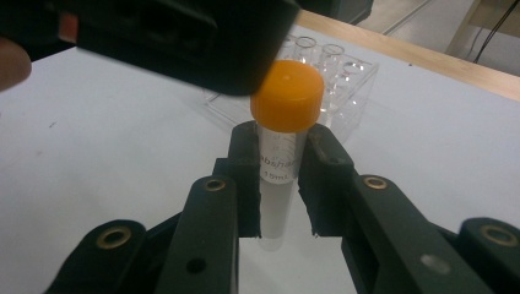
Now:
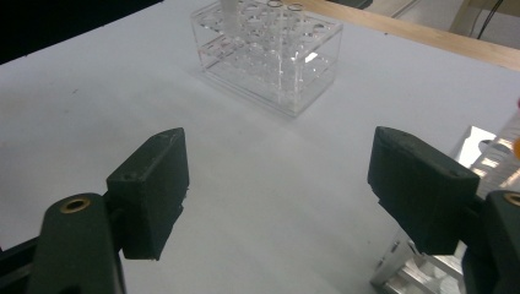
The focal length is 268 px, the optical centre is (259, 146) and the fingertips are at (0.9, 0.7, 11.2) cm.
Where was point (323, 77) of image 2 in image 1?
[352, 122]
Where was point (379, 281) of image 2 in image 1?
out of view
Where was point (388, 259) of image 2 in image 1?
out of view
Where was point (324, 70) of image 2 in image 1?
[354, 115]
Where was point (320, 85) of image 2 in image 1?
[347, 129]
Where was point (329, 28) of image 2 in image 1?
[362, 68]
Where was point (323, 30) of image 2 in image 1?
[354, 70]
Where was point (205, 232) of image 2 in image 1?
out of view
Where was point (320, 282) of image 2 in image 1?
out of view
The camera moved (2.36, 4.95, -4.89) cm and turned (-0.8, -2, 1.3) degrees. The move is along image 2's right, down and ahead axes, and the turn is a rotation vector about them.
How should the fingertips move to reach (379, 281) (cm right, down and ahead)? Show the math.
Match in image 1: out of view, so can't triangulate
Estimated depth ~ 17.1 cm
Right of the camera = (x - centre x) * depth / focal length = (379 - 259) * 17.1 / 268 = 7.7 cm
Down from the camera = (y - centre y) * depth / focal length = (281 - 146) * 17.1 / 268 = 8.6 cm
Offset = (right, down, depth) - fingertips = (7.7, 8.6, 17.1) - (0.9, 0.7, 11.2) = (6.8, 7.9, 5.9) cm
Is that point where the fingertips would close? no
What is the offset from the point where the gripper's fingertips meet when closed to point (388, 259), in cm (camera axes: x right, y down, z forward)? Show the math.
Match in image 1: out of view, so can't triangulate
Estimated depth ~ 15.4 cm
Right of the camera = (x - centre x) * depth / focal length = (388 - 259) * 15.4 / 268 = 7.4 cm
Down from the camera = (y - centre y) * depth / focal length = (259 - 146) * 15.4 / 268 = 6.5 cm
Offset = (right, down, depth) - fingertips = (7.4, 6.5, 15.4) - (0.9, 0.7, 11.2) = (6.5, 5.8, 4.2) cm
Is that point where the fingertips would close? no
